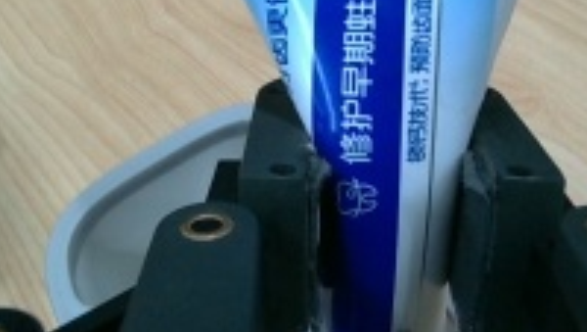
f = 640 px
| camera-nearest of pixel (535, 221) and pixel (162, 160) | pixel (535, 221) |
| farther from camera (pixel (42, 36) vs the glossy plastic tube at (391, 30)) | pixel (42, 36) |
| camera range to pixel (13, 86) (mm) | 345 |
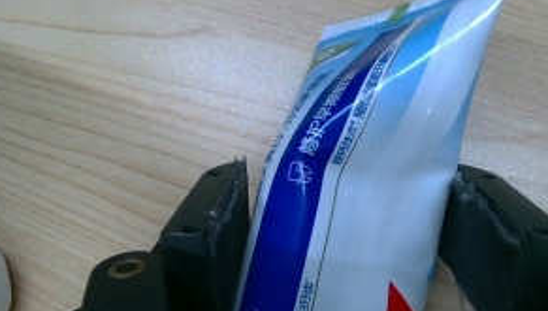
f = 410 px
| camera-nearest of the toothpaste tube at (358, 198) and pixel (204, 136) | toothpaste tube at (358, 198) |
| farther from camera (pixel (219, 244) vs pixel (21, 302)) | pixel (21, 302) |
| camera range to pixel (145, 255) (mm) | 70 |
